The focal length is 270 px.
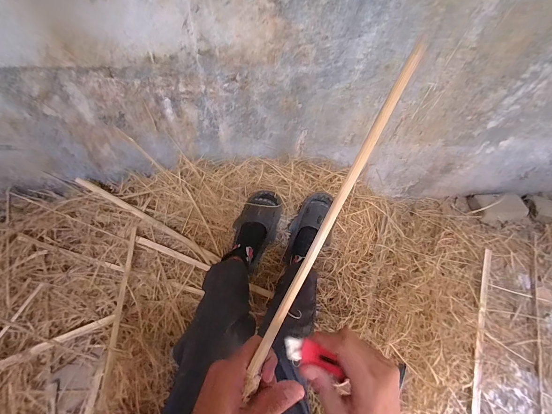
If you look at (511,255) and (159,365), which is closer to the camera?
(159,365)

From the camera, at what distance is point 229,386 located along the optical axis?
0.865 feet

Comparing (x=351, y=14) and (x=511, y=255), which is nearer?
(x=351, y=14)

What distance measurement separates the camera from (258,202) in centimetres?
90.7

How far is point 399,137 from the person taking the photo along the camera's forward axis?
36.06 inches

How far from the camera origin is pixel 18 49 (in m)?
0.626

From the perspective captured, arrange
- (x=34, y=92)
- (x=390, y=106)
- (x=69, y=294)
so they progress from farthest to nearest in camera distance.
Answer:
(x=69, y=294)
(x=34, y=92)
(x=390, y=106)

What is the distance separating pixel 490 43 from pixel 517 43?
64 mm

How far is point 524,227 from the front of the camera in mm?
1148

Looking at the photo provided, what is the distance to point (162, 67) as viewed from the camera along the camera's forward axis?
67.1 centimetres

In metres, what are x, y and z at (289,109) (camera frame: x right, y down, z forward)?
(0.038, -0.295, 0.806)

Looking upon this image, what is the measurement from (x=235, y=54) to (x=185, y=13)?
0.135 m

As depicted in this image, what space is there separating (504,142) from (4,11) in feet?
4.729

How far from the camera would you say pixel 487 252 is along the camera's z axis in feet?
3.386

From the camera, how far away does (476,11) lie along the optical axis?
2.007 ft

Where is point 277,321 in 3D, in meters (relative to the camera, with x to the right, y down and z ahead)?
(0.002, 0.120, 0.281)

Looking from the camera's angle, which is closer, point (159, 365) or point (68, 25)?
point (68, 25)

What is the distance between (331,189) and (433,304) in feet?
1.632

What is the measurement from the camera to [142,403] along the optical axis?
0.663 metres

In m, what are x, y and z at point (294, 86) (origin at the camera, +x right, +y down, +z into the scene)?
(0.050, -0.338, 0.744)

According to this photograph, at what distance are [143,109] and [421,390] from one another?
112.9 cm

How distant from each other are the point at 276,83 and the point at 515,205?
1152mm

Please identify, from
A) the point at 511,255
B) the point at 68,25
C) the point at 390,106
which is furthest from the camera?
the point at 511,255
